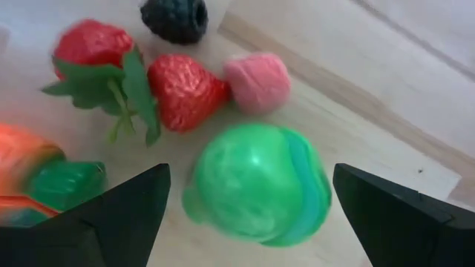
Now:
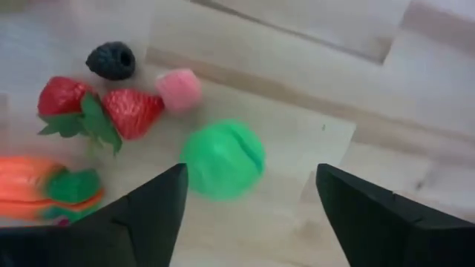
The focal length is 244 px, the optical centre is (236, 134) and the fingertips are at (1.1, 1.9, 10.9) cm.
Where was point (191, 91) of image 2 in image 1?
[280, 83]
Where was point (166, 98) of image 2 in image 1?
[243, 85]
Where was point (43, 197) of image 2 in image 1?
[19, 193]
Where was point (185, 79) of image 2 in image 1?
[275, 65]
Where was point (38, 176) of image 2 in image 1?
[21, 156]
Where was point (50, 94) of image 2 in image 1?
[80, 34]
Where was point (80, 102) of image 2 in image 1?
[122, 57]
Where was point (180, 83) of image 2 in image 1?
[270, 69]
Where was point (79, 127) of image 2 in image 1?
[104, 96]
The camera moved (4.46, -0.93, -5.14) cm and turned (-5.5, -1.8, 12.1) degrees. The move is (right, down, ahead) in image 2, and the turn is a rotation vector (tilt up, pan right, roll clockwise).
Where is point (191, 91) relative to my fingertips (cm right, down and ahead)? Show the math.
Match in image 1: (280, 83)
Lens distortion: small
Corrected for the turn = (280, 83) rotated by (5.5, 1.8, -12.1) degrees = (275, 48)
Parallax in x = 275 - 191 = 84 px
Pixels from centre = 275 - 236 = 39 px
Depth = (focal length · move right - pixels from centre · move ahead) / parallax = (244 · 4.46 - 39 · (-5.14)) / 84 = (1088.24 - (-200.46)) / 84 = 1288.7 / 84 = 15.3 cm
Right of the camera = (x - centre x) · depth / focal length = (191 - 236) · 15.3 / 244 = -2.8 cm
Down from the camera = (y - centre y) · depth / focal length = (91 - 134) · 15.3 / 244 = -2.7 cm
From the fingertips = (right, down, depth) - fingertips = (-2.8, -2.7, 15.3) - (1.1, 1.9, 10.9) = (-3.9, -4.6, 4.4) cm
Would the fingertips close on that exact spot? no
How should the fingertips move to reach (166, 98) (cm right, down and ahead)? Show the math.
Match in image 1: (243, 85)
Lens distortion: small
Corrected for the turn = (243, 85) rotated by (5.5, 1.8, -12.1) degrees = (238, 59)
Parallax in x = 238 - 166 = 72 px
Pixels from centre = 238 - 236 = 2 px
Depth = (focal length · move right - pixels from centre · move ahead) / parallax = (244 · 4.46 - 2 · (-5.14)) / 72 = (1088.24 - (-10.28)) / 72 = 1098.52 / 72 = 15.3 cm
Right of the camera = (x - centre x) · depth / focal length = (166 - 236) · 15.3 / 244 = -4.4 cm
Down from the camera = (y - centre y) · depth / focal length = (98 - 134) · 15.3 / 244 = -2.3 cm
From the fingertips = (right, down, depth) - fingertips = (-4.4, -2.3, 15.3) - (1.1, 1.9, 10.9) = (-5.5, -4.2, 4.4) cm
Would the fingertips close on that exact spot? no
